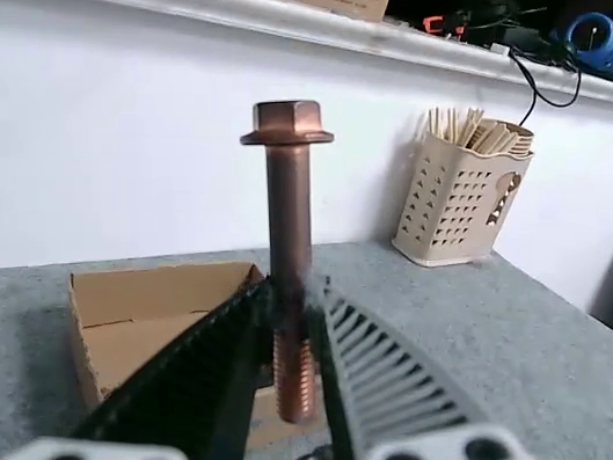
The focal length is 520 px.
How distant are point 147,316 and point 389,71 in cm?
35.2

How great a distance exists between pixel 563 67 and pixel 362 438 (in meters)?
0.727

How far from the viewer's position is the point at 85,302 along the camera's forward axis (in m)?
0.395

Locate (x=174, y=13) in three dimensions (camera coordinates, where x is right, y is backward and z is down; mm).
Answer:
(-103, -405, -170)

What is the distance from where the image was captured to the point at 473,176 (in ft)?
1.979

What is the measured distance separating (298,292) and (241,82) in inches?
15.46

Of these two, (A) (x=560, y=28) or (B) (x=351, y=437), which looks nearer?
(B) (x=351, y=437)

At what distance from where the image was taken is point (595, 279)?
1.076 metres

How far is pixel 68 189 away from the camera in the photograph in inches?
17.54

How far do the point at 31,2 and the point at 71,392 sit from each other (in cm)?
27.2

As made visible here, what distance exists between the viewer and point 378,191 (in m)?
0.645

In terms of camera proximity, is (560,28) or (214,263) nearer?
(214,263)

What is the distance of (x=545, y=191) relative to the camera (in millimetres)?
824

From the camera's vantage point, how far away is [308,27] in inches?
17.86

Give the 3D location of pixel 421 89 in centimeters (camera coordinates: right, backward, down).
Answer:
(13.2, -59.8, -16.1)

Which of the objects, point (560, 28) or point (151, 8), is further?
point (560, 28)

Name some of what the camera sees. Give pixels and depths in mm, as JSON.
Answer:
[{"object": "copper bolt", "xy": [289, 214], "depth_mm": 116}]

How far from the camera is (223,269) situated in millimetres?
452
